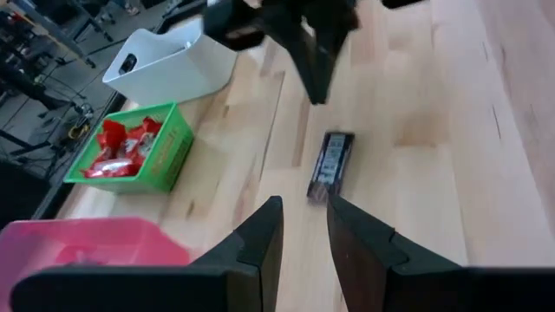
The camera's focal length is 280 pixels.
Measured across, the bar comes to 2.6 cm.
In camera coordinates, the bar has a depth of 25.7 cm.
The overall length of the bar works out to 7.2 cm.
